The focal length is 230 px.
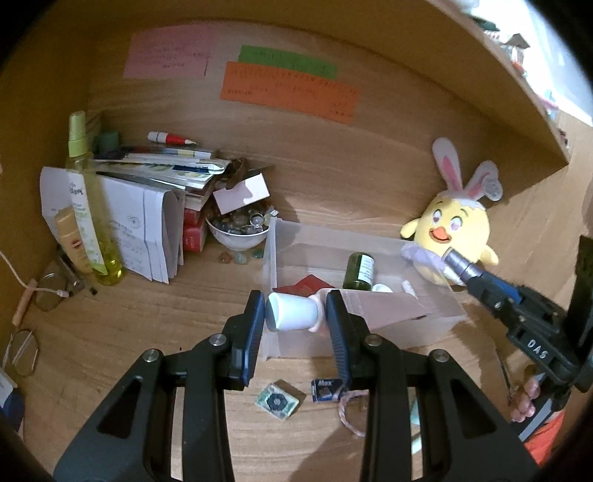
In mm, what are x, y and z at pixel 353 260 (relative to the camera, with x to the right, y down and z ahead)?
(82, 30, 323)

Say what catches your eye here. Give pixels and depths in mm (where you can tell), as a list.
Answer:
- red packet [303, 287]: 260 mm
- pink tube [386, 307]: 151 mm
- clear plastic bin [281, 236]
- green bottle [358, 270]: 305 mm

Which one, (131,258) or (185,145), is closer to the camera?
(131,258)

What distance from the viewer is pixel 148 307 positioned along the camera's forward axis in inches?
8.99

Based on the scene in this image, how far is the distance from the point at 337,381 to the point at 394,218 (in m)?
0.35

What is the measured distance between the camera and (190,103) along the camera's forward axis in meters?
0.27

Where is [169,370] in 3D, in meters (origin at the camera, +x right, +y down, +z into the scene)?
(-0.045, 0.046, 0.061)

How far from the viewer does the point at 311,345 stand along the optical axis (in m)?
0.21

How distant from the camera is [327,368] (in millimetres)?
228

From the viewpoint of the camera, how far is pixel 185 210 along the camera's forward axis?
26.5cm

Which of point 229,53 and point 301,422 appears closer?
point 301,422

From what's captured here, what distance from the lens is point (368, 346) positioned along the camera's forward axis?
71 mm

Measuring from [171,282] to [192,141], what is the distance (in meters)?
0.21

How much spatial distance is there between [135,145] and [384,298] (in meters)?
0.41

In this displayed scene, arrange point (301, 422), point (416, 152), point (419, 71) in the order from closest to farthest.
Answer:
1. point (301, 422)
2. point (419, 71)
3. point (416, 152)

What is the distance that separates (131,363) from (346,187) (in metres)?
0.42

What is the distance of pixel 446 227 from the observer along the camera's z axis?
0.34 metres

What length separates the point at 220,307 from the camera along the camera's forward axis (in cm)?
26.2
